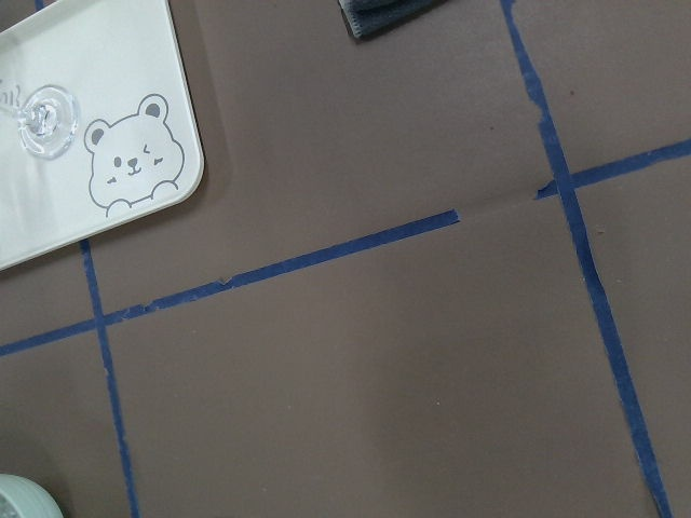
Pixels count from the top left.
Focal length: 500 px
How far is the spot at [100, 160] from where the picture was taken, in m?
~0.453 metres
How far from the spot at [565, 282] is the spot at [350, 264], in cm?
~15.0 centimetres
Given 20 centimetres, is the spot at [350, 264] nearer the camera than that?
no
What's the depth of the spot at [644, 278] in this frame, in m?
~0.317 metres
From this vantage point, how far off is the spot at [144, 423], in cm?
~42.8 centimetres
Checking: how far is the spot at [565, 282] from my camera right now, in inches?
~13.0 inches
